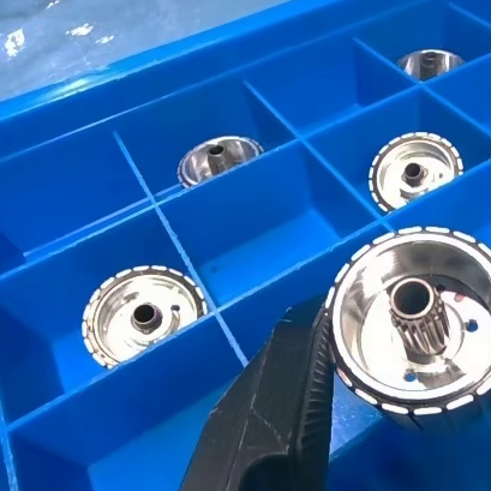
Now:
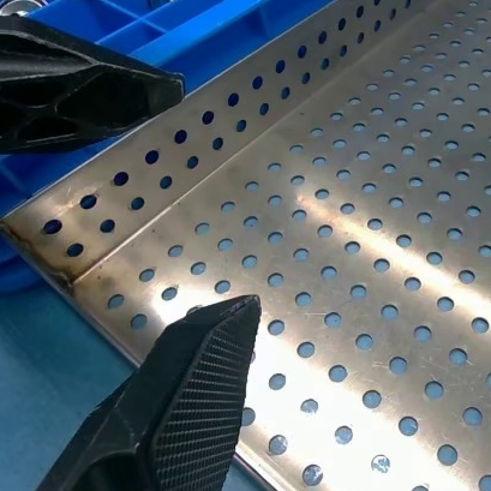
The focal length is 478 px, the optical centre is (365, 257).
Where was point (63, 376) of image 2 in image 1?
out of view
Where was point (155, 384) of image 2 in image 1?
on the gripper
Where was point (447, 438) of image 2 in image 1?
out of view
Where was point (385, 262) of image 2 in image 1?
out of view
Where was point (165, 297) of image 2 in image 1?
out of view
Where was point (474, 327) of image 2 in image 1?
out of view
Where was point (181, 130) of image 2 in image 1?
out of view
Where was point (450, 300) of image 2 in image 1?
out of view
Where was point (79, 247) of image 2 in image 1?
out of view
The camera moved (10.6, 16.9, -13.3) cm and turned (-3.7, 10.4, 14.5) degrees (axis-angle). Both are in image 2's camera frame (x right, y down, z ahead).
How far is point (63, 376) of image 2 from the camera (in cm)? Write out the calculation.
In image 1: out of view, so can't triangulate
Depth ≈ 18.3 cm
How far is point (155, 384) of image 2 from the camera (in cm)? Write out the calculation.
In image 1: it moves with the camera, so can't triangulate
Depth ≈ 6.6 cm
